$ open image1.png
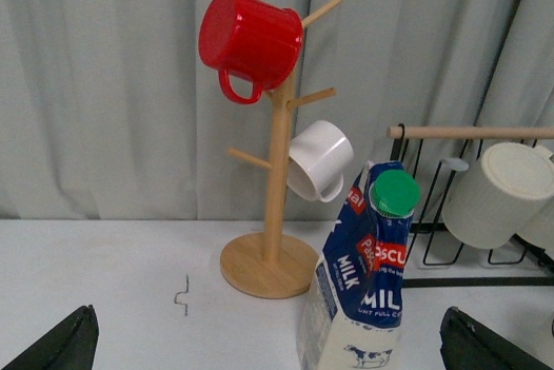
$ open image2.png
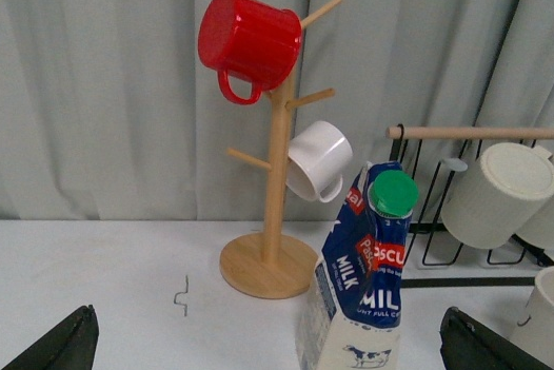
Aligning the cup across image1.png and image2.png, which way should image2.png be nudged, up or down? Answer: Up.
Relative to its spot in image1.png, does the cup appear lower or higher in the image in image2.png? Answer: Lower.
